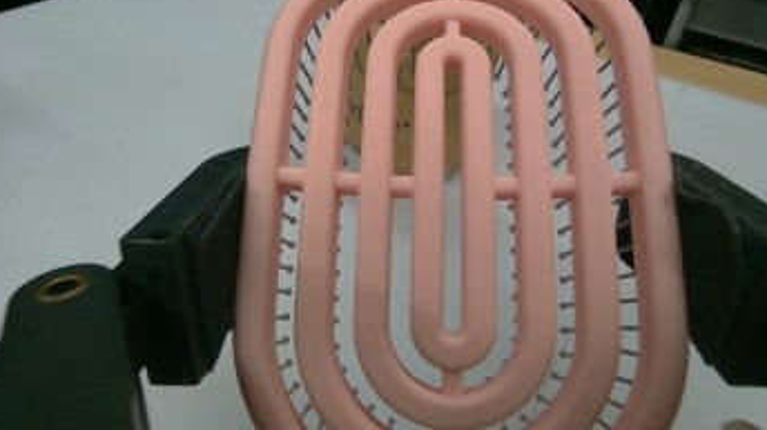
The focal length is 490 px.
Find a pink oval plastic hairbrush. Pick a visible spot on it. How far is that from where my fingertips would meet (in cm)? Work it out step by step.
Where the fingertips would meet: at (443, 190), depth ≈ 11.2 cm
Pink oval plastic hairbrush: at (377, 255), depth ≈ 7.2 cm
Ahead = object depth − fingertip depth = 7.2 − 11.2 = -4.0 cm
Right of the fingertips ≈ -1.3 cm
Down from the fingertips ≈ 0.7 cm
Total distance = √(ahead² + right² + down²) = √((-4.0)² + (-1.3)² + 0.7²) = 4.3 cm
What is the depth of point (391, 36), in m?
0.084
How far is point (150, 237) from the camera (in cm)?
6.2
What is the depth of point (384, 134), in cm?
7.7
